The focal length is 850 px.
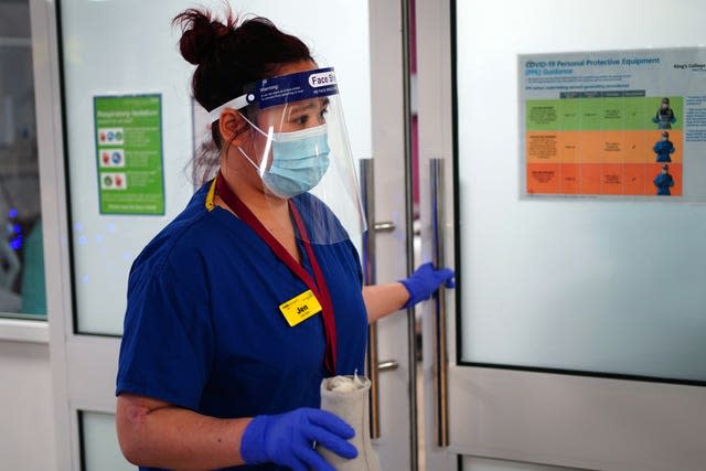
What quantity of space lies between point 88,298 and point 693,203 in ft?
5.57

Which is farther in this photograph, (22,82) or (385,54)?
(22,82)

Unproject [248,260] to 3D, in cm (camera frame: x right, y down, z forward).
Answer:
(-19, 5, 154)

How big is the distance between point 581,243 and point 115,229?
4.34ft

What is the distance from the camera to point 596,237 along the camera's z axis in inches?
78.4

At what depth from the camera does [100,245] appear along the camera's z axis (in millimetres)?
2512

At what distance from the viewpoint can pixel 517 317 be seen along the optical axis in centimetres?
209

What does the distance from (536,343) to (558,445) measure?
0.25 meters

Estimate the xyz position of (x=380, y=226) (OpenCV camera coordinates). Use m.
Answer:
(0.07, -0.02, 2.14)

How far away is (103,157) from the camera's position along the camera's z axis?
2.46 metres

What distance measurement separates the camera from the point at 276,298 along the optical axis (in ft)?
5.03

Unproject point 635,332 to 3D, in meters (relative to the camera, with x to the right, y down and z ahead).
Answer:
(0.66, 0.23, 1.99)

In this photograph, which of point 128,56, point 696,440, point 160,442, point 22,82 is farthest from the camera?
point 22,82

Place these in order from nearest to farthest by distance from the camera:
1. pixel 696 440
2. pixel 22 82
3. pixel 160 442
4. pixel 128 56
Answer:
pixel 160 442
pixel 696 440
pixel 128 56
pixel 22 82

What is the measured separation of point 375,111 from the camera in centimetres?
214

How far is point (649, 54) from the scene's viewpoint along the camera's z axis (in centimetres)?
188

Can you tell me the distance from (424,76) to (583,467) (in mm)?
1012

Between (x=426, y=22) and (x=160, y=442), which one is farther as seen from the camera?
(x=426, y=22)

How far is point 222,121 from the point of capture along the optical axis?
1.55 m

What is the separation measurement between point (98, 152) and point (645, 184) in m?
1.50

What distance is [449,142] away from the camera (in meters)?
2.08

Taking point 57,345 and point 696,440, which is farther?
point 57,345

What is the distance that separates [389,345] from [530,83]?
0.74 metres
